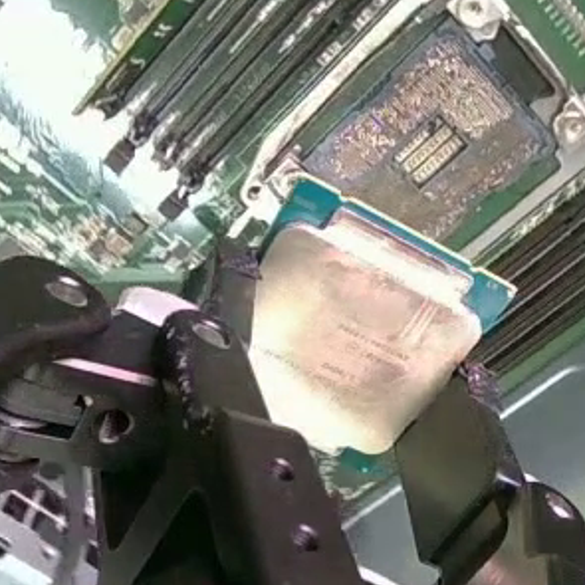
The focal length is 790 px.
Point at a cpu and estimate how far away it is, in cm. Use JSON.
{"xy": [365, 348], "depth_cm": 14.6}
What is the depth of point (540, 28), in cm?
21.9
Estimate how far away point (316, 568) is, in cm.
7.5
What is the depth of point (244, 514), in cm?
7.7
